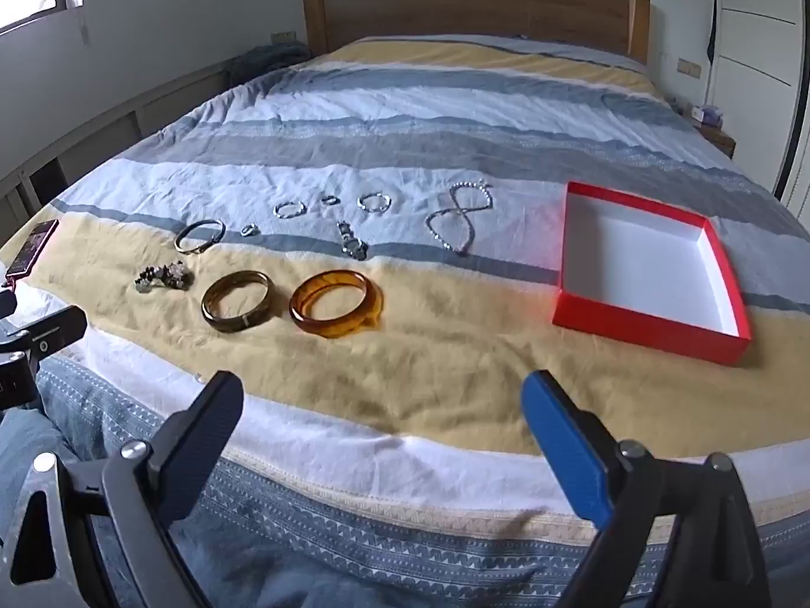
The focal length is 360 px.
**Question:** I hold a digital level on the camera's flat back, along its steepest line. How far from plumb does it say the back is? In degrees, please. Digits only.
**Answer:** 46

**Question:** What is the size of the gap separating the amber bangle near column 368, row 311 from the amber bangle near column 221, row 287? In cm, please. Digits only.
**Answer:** 1.8

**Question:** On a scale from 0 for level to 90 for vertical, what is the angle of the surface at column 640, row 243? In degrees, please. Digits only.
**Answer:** 4

